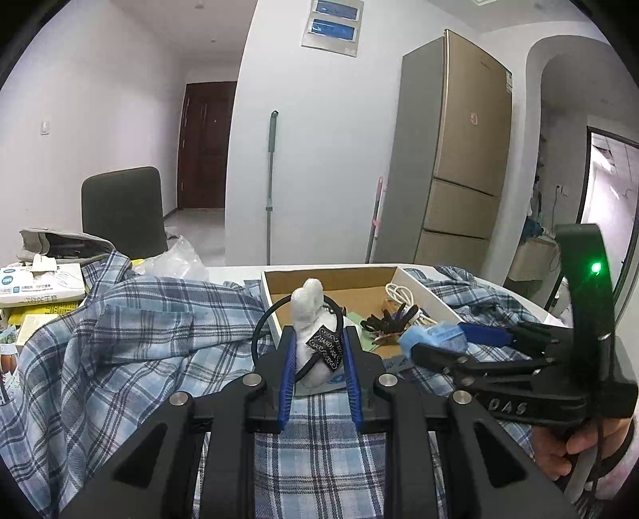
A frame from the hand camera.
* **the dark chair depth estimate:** 0.671 m
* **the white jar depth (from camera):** White jar not found
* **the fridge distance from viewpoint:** 0.926 m
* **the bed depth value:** No bed in this image
